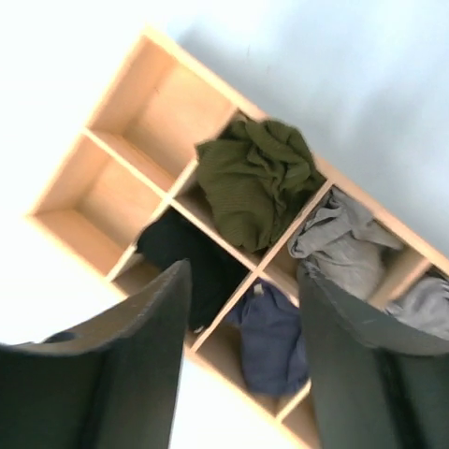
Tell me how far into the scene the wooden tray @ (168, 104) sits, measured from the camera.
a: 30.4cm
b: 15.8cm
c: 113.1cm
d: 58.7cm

a: 30.4cm

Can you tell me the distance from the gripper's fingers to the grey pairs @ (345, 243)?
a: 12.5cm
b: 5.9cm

a: 12.5cm

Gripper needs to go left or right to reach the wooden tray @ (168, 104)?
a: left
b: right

a: left

